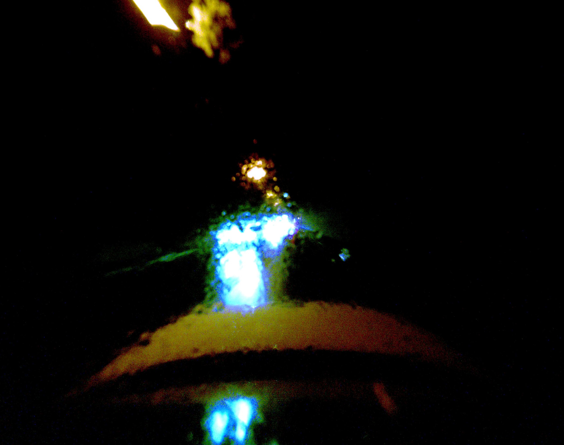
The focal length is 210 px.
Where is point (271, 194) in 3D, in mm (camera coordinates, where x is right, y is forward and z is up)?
(-1681, 24700, 3116)

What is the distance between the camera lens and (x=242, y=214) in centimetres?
1533

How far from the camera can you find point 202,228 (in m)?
16.5

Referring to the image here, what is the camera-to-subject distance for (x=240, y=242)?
15.1 metres

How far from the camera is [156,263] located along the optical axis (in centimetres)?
823

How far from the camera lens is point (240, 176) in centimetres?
1549

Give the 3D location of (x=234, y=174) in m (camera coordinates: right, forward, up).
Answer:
(-3.60, 14.86, 3.25)

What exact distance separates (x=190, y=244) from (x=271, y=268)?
29.5 ft

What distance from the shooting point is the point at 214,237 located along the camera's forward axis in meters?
19.0

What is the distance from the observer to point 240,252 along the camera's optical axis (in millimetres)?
15082

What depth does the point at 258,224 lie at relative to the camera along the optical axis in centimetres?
1540

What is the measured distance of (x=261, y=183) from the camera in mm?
18866

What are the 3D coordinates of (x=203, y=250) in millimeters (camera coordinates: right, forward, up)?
(-4869, 12431, -1717)

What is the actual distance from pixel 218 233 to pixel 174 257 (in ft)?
33.3
